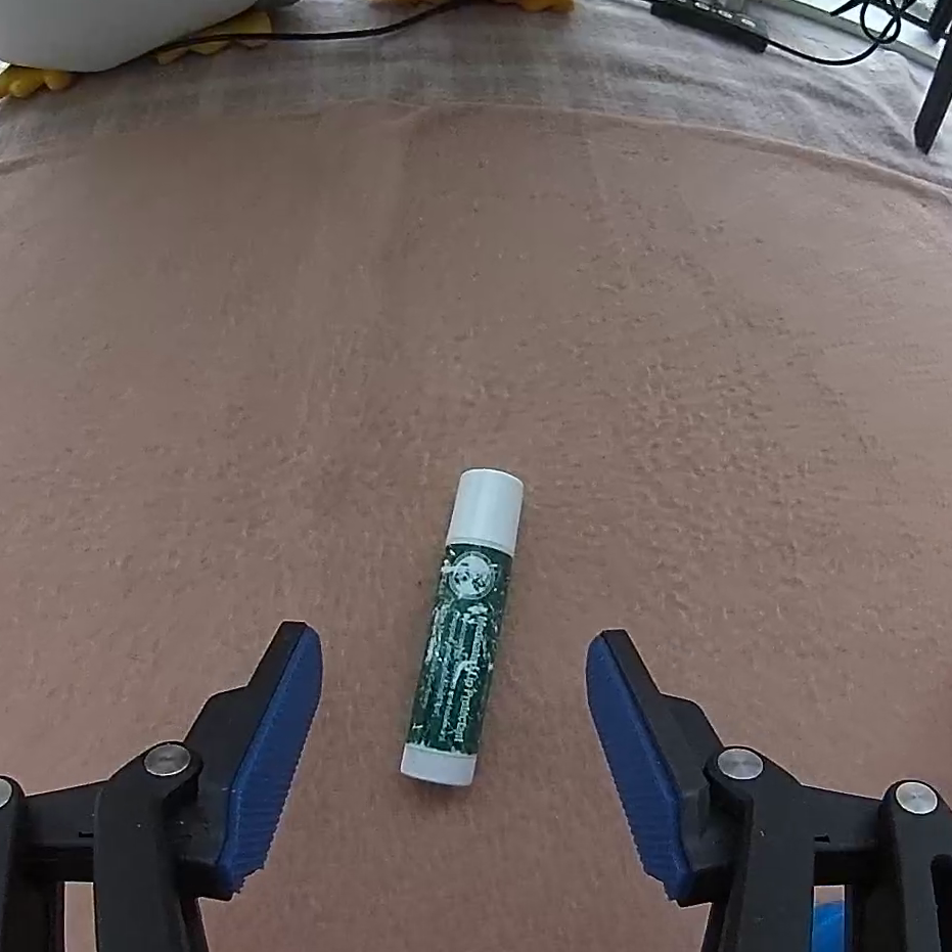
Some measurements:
<question>Please work out how wide the lip balm tube is.</question>
<answer>0.6 inches.</answer>
<question>what depth is the lip balm tube at</question>
<answer>5.1 inches.</answer>
